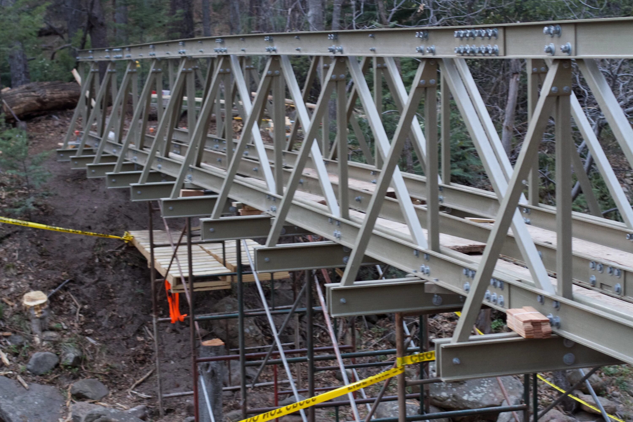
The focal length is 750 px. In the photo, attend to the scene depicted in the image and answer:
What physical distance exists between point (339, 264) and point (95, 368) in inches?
313

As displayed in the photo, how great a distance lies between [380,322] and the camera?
52.9 feet

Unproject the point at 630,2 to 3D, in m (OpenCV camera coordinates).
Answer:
(5.85, -3.89, 14.02)

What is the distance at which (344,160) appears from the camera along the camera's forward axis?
6062 millimetres

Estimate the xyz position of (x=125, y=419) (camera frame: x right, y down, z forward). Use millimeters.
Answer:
(-2789, 3044, 10969)

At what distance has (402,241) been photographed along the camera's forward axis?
5.41m

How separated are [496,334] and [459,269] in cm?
77

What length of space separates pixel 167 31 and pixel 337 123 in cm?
2045

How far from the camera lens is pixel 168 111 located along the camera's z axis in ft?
31.5

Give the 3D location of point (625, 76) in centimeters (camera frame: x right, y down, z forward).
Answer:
(541, -235, 1315)

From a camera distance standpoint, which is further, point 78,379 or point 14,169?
point 14,169

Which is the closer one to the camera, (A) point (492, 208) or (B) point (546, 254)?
(B) point (546, 254)

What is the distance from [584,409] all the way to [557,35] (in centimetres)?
1040

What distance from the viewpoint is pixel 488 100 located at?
54.8 ft

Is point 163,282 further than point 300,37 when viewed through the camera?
Yes

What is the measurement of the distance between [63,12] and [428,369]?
25102 mm

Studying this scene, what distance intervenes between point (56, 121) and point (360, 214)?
1455 cm

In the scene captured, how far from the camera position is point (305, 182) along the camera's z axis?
820cm

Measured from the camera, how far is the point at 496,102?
16.6m

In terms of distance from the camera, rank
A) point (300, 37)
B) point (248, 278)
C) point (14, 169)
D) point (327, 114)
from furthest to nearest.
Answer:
1. point (14, 169)
2. point (248, 278)
3. point (327, 114)
4. point (300, 37)

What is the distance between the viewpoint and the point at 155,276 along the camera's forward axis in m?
15.1

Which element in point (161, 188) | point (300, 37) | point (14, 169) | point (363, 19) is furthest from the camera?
point (363, 19)

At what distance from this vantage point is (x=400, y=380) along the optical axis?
6719mm
